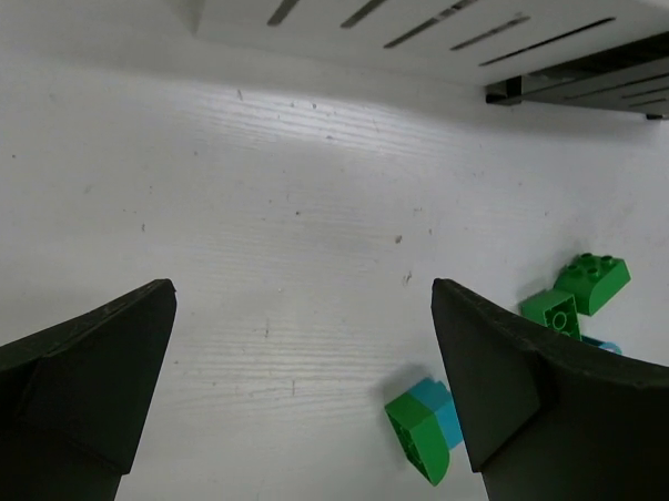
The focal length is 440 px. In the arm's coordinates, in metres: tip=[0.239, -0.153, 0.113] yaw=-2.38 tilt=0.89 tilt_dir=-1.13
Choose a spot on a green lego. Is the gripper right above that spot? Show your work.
Green lego: pixel (416, 426)
Where the gripper would land: (241, 260)
Offset right in the picture ~ 0.102 m
Offset up in the picture ~ -0.104 m
Picture right, in the arm's axes = (cos(yaw), sin(yaw)) = (cos(-2.38), sin(-2.38)) = (-0.724, -0.690)
Picture up, in the arm's axes = (-sin(yaw), cos(yaw)) = (0.690, -0.724)
Move = offset right * picture right + offset up * picture up = 0.102 * (-0.724, -0.690) + (-0.104) * (0.690, -0.724) = (-0.146, 0.005) m
Target = tip + move = (0.239, -0.153) + (-0.146, 0.005) = (0.093, -0.148) m
Distance to move = sqrt((-0.146)**2 + 0.005**2) = 0.146 m
Lined up (within 0.02 m)? 0.146 >= 0.02, so no
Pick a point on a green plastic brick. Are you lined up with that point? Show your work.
Green plastic brick: pixel (594, 278)
Where the gripper would land: (241, 260)
Offset right in the picture ~ 0.254 m
Offset up in the picture ~ -0.022 m
Picture right, in the arm's axes = (cos(yaw), sin(yaw)) = (cos(-2.38), sin(-2.38)) = (-0.724, -0.690)
Picture up, in the arm's axes = (-sin(yaw), cos(yaw)) = (0.690, -0.724)
Move = offset right * picture right + offset up * picture up = 0.254 * (-0.724, -0.690) + (-0.022) * (0.690, -0.724) = (-0.199, -0.159) m
Target = tip + move = (0.239, -0.153) + (-0.199, -0.159) = (0.040, -0.312) m
Distance to move = sqrt((-0.199)**2 + (-0.159)**2) = 0.255 m
Lined up (within 0.02 m)? 0.255 >= 0.02, so no
